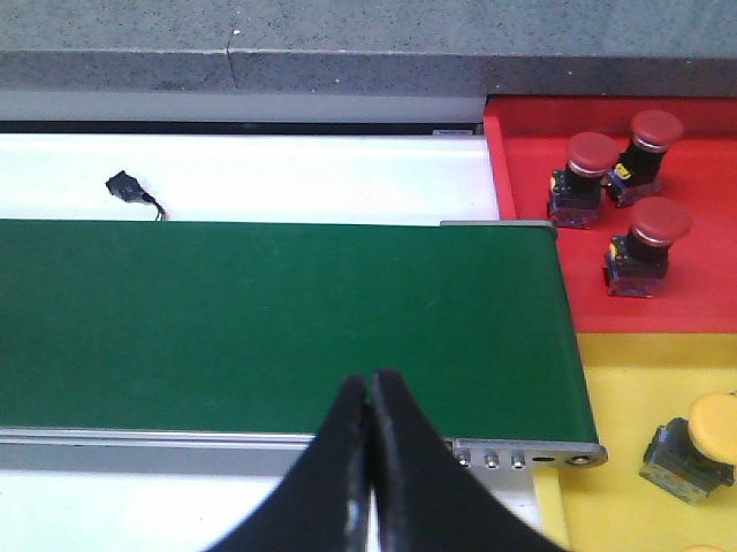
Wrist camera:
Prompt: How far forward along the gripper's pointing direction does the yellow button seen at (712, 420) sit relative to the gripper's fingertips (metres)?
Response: 0.151 m or so.

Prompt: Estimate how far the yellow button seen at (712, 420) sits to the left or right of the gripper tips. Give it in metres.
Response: Estimate: 0.174 m right.

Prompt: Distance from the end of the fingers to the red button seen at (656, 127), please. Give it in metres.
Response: Close to 0.409 m.

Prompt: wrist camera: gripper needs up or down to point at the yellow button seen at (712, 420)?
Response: Should be down.

